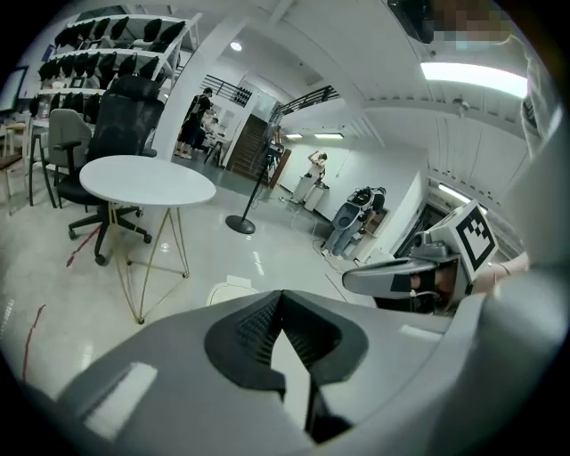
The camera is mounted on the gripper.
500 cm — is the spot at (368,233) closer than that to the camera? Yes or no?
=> yes
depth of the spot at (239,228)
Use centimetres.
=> 158 cm
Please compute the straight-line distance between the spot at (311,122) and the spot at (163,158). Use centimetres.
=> 426 cm
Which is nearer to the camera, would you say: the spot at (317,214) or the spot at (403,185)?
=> the spot at (403,185)
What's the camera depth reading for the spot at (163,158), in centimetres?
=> 115 cm
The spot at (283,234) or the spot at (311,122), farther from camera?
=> the spot at (311,122)
